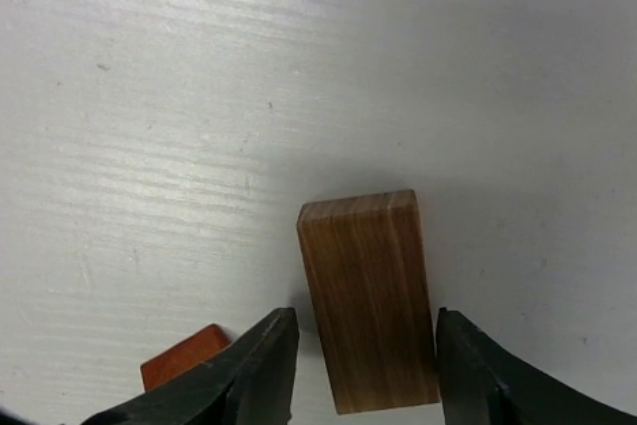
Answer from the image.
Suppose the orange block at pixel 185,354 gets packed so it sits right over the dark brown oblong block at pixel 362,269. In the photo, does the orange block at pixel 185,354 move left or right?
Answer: Right.
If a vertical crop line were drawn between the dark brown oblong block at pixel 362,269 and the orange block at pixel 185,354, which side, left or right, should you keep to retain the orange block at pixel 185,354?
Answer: Left.
